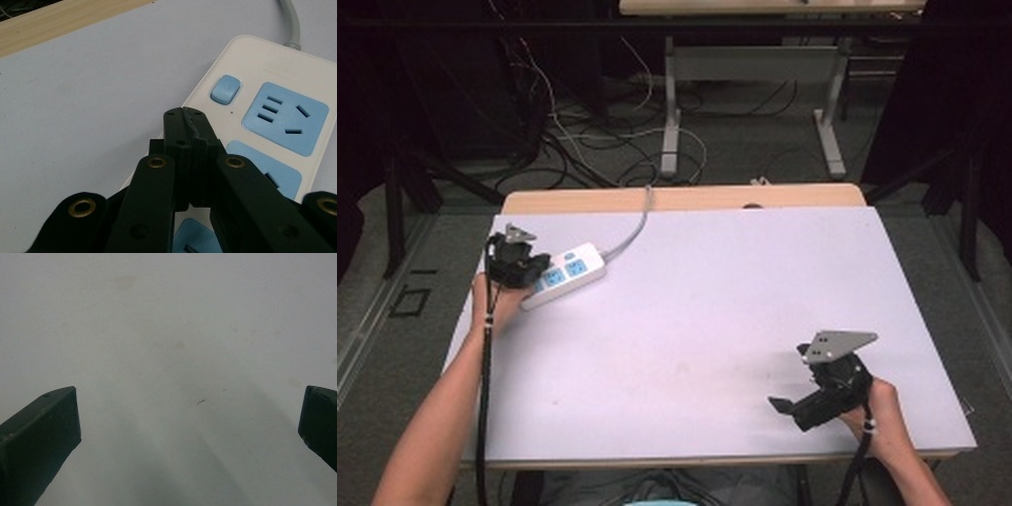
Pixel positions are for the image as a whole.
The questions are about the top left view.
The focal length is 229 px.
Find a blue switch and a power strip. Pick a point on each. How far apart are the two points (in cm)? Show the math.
Blue switch: at (227, 88), depth ≈ 12.2 cm
Power strip: at (281, 105), depth ≈ 11.6 cm
Gap across the image ≈ 2.8 cm
Depth gap = 12.2 - 11.6 = 0.6 cm
Distance = √(gap across the image² + depth gap²) = √(2.8² + 0.6²) = 2.9 cm
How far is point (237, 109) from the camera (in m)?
0.117
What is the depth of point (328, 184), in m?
0.123
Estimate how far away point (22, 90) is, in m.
0.176
